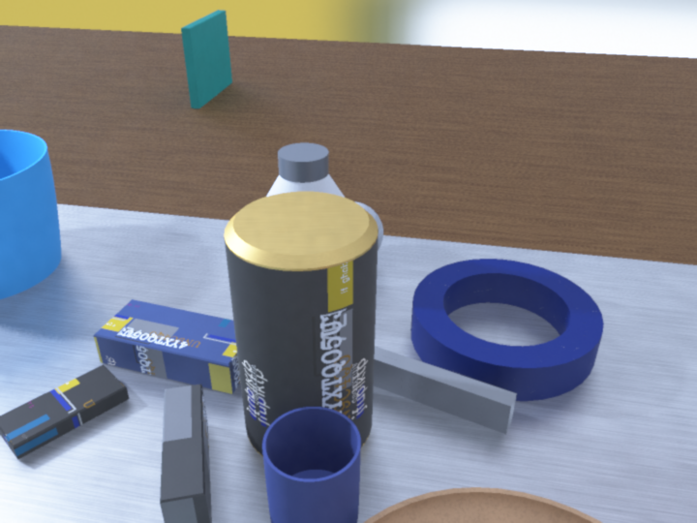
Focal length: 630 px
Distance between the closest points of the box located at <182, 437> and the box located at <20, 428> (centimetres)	3.6
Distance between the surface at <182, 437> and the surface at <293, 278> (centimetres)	10.0
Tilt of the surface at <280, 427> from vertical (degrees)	1
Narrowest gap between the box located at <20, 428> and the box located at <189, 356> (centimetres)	0.9
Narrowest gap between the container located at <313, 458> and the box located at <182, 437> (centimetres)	2.5
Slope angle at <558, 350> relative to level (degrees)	0
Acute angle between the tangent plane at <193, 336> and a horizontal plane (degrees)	0
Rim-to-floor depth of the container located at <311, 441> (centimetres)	3.9
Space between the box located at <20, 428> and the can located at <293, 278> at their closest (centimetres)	6.9
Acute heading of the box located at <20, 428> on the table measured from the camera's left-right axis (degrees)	45
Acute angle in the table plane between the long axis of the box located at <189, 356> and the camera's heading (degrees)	72
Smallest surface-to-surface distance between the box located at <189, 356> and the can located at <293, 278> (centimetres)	1.6
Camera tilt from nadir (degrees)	59
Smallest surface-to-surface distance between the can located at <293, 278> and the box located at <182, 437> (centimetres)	1.9
